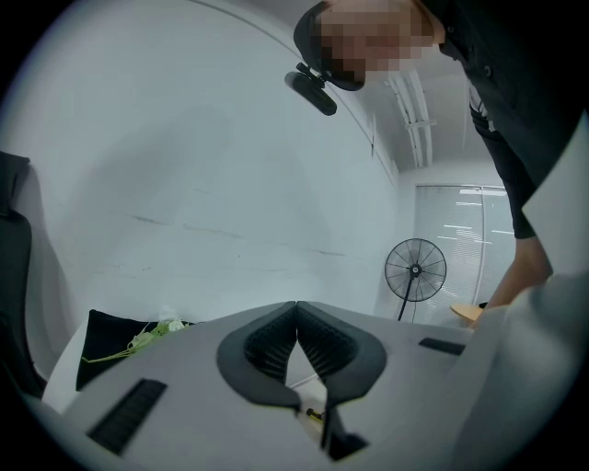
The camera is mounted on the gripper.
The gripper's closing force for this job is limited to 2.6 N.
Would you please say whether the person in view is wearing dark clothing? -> Yes, the person is wearing dark clothing.
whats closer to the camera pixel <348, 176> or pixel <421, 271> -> I'd say pixel <348, 176>.
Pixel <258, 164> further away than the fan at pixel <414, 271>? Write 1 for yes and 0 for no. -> 0
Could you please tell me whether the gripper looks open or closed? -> Closed at the tips
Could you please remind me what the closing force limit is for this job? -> The closing force limit is 2.6 N.
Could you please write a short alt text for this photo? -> Wrist-camera view of a gripper in a white-walled room
